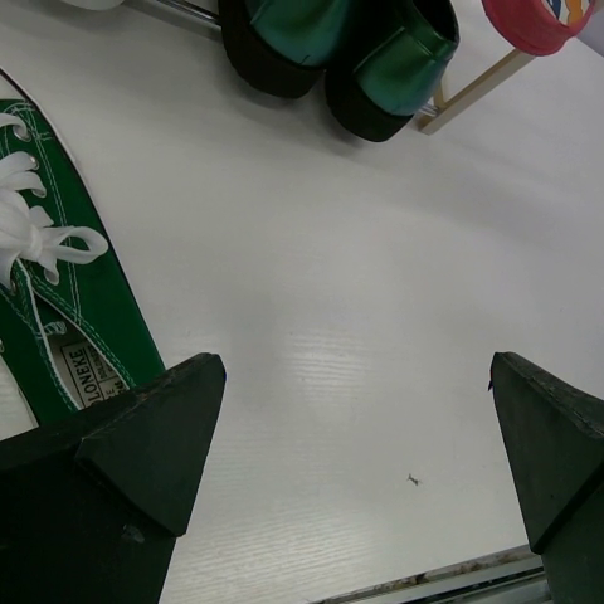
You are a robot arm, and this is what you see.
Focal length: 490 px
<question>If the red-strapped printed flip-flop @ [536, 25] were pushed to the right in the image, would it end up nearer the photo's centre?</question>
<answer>No.</answer>
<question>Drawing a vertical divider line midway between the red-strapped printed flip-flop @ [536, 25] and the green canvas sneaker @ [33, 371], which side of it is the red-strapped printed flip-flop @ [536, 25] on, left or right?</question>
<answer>Right.</answer>
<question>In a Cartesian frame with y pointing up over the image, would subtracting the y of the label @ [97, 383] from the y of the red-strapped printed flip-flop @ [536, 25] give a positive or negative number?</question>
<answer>Positive.</answer>
